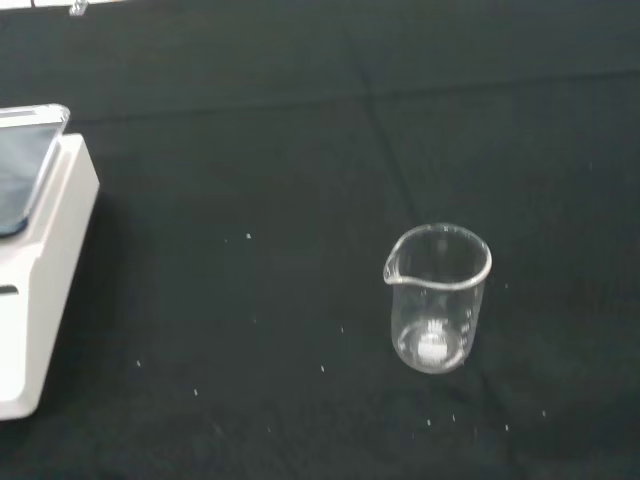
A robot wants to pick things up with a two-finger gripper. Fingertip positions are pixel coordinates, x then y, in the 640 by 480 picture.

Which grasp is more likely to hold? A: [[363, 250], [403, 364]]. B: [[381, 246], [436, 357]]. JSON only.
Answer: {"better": "B", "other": "slips"}

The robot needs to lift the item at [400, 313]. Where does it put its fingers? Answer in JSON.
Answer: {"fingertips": [[368, 277], [502, 298]]}

